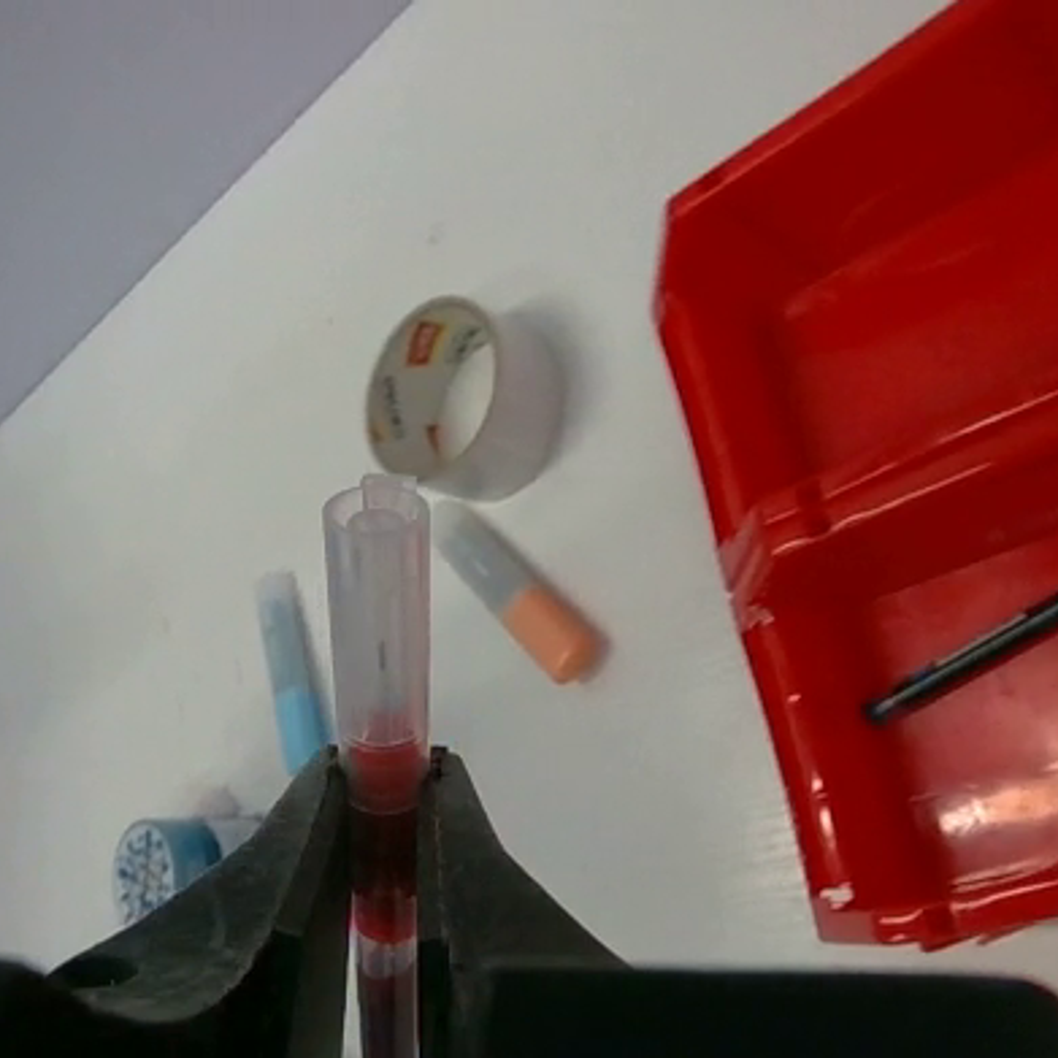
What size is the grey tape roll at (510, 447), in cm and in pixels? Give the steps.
Physical span ≈ 7.7 cm
Edges: (435, 489), (495, 318)
Span in the image = √((495 − 435)² + (489 − 318)²) = 181 px
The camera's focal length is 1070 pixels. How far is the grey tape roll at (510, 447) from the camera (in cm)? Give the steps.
Depth = focal length × physical span / span in the image = 1070 × 7.7 / 181 = 45.5 cm
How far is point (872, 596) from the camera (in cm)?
35.7
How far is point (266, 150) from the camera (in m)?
0.660
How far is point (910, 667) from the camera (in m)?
0.353
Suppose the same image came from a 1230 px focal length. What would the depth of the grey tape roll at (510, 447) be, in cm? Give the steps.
Depth = focal length × physical span / span in the image = 1230 × 7.7 / 181 = 52.3 cm
